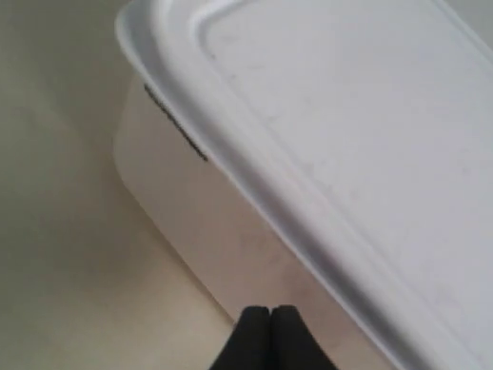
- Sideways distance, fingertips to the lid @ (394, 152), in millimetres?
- 39 millimetres to the right
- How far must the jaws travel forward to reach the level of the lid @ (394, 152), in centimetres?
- 4.2 centimetres
